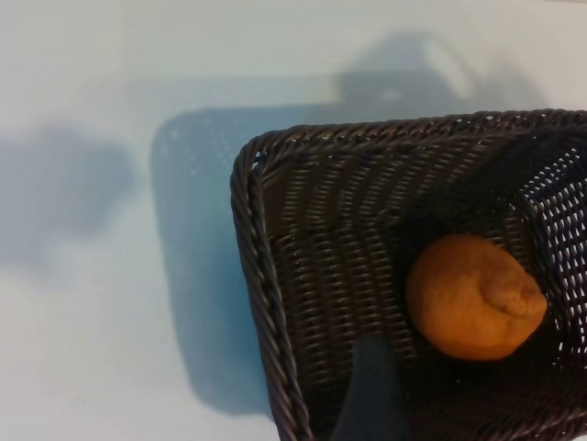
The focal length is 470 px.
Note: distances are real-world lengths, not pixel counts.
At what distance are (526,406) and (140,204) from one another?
22.6 cm

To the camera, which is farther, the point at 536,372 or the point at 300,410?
the point at 536,372

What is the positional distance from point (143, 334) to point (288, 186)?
0.347 feet

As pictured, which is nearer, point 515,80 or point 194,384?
point 194,384

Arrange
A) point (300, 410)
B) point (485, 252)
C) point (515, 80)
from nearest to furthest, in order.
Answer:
point (300, 410), point (485, 252), point (515, 80)

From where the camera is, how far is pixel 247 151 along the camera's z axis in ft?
0.730

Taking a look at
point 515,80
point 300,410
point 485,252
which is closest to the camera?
point 300,410

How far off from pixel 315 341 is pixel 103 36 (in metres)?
0.205

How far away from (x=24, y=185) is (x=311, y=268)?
155mm

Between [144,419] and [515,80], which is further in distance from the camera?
[515,80]

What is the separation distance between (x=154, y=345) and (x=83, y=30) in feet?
0.567

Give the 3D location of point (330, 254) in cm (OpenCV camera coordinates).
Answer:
(1.9, 2.7, 28.4)

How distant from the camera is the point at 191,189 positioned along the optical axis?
268mm

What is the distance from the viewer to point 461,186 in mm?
303

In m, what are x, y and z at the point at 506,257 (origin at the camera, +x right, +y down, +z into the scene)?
(0.117, 0.027, 0.269)

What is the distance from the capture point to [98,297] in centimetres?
24.0

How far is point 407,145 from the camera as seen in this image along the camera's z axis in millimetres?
254

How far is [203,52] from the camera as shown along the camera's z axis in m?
0.286

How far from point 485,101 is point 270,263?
9.45 inches

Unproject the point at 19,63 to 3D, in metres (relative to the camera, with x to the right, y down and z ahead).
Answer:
(-0.142, -0.074, 0.246)

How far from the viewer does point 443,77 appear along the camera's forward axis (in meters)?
0.354

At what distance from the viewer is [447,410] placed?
0.256 m

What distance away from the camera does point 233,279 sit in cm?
26.8
